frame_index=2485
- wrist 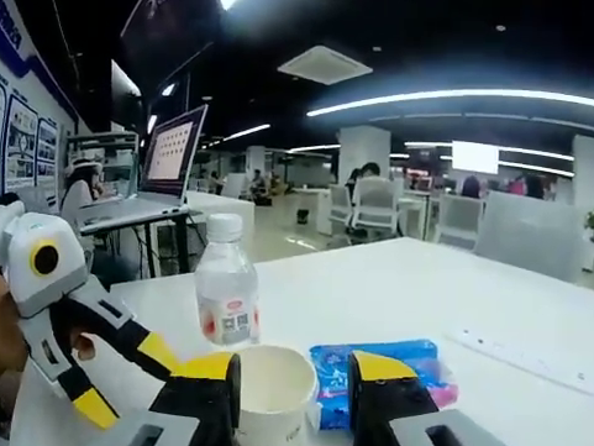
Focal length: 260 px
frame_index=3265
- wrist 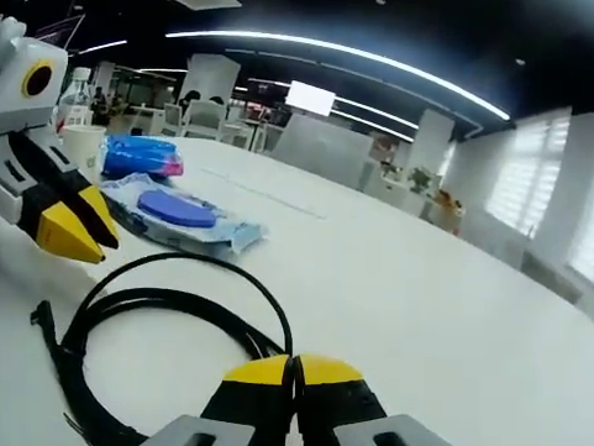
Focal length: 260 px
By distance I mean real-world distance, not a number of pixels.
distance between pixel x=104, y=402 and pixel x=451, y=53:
389 cm.
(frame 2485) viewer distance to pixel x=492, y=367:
23 cm.
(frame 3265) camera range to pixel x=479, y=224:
124 cm.
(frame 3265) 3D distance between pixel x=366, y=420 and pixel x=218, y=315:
13 cm.
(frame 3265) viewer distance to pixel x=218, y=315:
16 cm.
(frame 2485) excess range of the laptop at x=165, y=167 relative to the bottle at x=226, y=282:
41 cm.
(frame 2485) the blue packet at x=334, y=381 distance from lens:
19 cm.
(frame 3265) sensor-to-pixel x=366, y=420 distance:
6 cm.
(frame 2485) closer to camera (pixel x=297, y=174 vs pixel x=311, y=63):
Pixel x=311, y=63.
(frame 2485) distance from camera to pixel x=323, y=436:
17 cm.
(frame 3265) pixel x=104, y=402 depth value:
8 cm.
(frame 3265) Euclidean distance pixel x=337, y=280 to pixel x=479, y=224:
138 cm.
